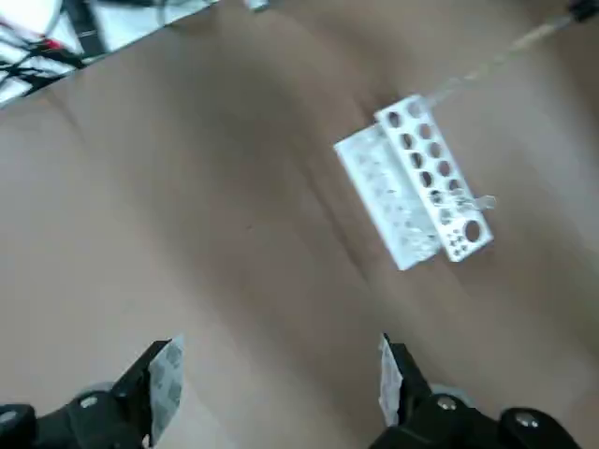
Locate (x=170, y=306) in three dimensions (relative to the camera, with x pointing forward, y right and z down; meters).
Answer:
(0.483, -0.174, 0.102)

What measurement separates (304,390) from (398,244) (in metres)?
0.26

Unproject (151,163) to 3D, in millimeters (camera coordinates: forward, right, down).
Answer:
(493, -204, -91)

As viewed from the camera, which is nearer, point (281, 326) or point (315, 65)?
point (281, 326)

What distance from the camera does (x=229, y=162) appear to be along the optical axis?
20.43 inches

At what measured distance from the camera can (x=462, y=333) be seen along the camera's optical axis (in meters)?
0.58

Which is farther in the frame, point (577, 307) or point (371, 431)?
point (577, 307)

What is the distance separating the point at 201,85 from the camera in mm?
518

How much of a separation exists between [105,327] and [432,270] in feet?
1.58

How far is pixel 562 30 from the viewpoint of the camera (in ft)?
2.27

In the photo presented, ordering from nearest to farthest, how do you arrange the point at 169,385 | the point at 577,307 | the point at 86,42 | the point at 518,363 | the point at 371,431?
the point at 169,385
the point at 86,42
the point at 371,431
the point at 518,363
the point at 577,307

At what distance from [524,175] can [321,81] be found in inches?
15.65

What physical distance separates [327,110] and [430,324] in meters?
0.37

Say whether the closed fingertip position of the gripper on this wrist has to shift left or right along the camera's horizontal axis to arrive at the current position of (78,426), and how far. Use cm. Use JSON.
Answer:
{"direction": "left", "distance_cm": 4.5}

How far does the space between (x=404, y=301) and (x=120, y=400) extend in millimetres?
512

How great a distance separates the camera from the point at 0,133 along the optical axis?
1.487 ft

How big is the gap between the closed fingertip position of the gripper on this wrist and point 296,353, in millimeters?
383

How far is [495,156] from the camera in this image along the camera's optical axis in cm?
63.0

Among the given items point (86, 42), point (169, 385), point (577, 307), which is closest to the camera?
point (169, 385)

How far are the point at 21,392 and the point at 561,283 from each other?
0.83 metres

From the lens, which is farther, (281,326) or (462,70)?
(462,70)

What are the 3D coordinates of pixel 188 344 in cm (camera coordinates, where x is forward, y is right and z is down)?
(48.5, -15.1, 15.4)

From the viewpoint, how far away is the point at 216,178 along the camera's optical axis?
51.2 centimetres

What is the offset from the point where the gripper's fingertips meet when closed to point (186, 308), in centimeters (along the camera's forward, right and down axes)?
(33.2, -14.6, 5.5)

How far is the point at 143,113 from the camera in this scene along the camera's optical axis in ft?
1.63

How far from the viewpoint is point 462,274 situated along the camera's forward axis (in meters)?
0.59

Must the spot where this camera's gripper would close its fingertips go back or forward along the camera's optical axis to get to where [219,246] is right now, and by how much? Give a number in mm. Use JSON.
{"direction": "forward", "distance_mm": 349}
